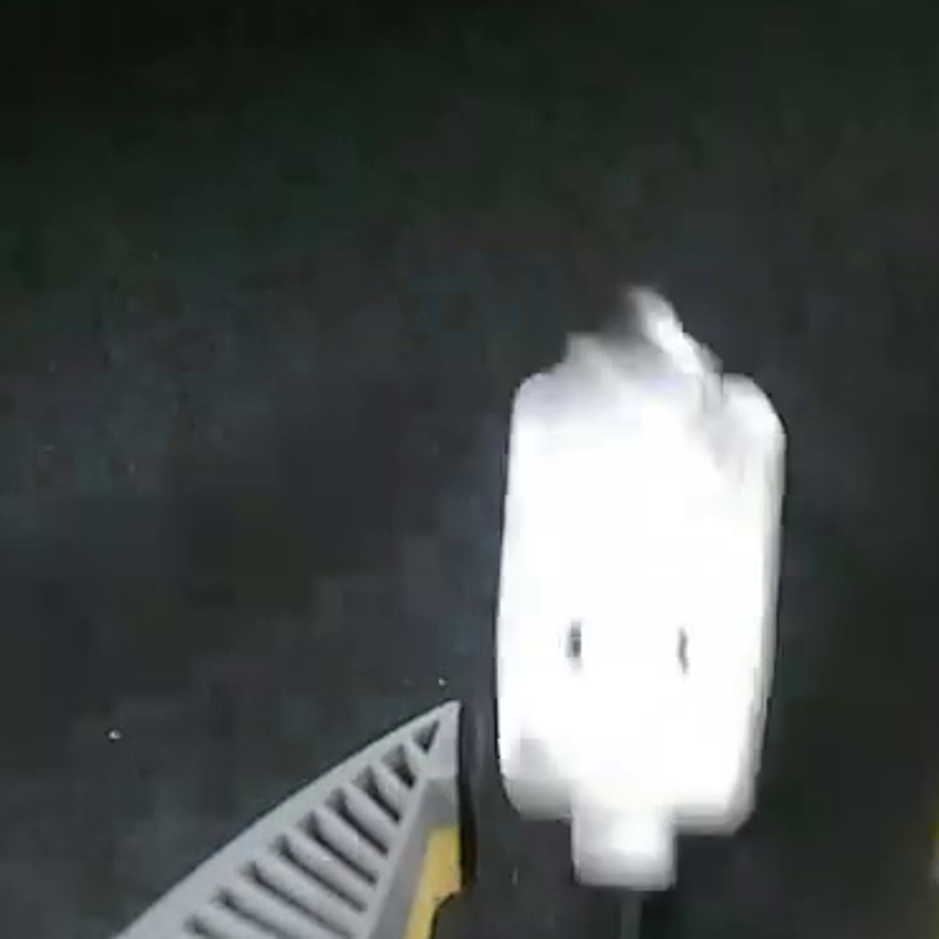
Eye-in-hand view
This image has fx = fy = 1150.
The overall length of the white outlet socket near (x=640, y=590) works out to 7.2 cm.
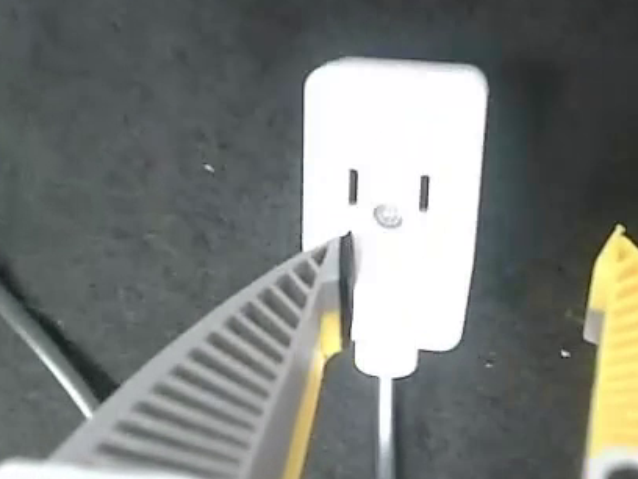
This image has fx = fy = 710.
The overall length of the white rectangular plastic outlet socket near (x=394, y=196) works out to 5.6 cm.
